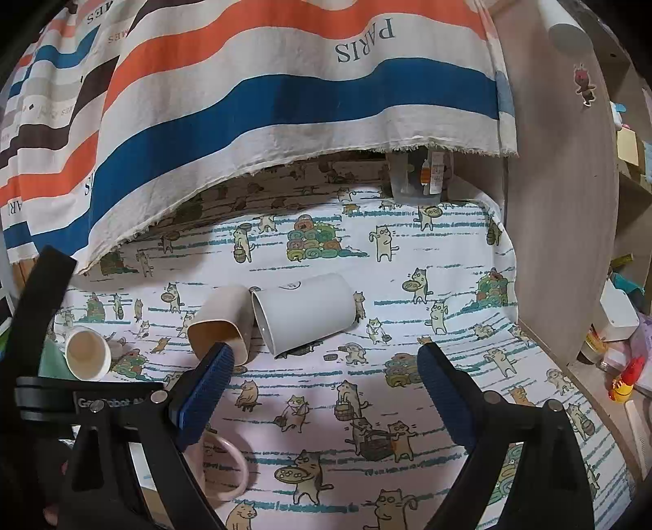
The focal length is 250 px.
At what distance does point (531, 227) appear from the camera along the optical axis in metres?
0.262

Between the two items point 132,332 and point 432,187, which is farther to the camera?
point 132,332

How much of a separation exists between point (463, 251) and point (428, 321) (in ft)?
0.389

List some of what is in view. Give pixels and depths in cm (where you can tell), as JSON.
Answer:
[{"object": "pale wood-grain panel", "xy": [558, 204]}, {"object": "cat-print tablecloth", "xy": [408, 253], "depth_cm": 34.2}, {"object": "striped cloth", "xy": [285, 94], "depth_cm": 22.6}, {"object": "beige squarish cup", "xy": [222, 322]}, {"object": "white cylindrical mug", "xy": [306, 318], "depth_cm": 27.5}]

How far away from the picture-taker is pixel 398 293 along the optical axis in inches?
13.88

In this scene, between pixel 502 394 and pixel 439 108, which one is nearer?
pixel 502 394

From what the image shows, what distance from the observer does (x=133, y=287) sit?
363mm

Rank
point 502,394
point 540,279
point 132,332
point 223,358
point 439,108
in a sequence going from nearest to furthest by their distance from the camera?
point 223,358
point 502,394
point 439,108
point 540,279
point 132,332

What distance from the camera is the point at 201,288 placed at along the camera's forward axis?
0.360 m

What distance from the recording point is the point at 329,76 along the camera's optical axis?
10.49 inches

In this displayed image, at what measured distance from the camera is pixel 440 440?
16.6 centimetres

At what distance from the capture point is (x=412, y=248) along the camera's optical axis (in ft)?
1.116

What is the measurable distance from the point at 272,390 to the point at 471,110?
402 millimetres

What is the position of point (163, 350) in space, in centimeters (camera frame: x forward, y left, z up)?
(30.5, 24.3, -11.4)

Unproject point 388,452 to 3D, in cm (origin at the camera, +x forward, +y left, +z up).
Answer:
(16.4, -5.2, -14.7)

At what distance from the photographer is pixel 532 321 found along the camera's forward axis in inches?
10.54

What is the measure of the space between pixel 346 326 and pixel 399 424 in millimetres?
145

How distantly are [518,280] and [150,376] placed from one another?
0.545 m
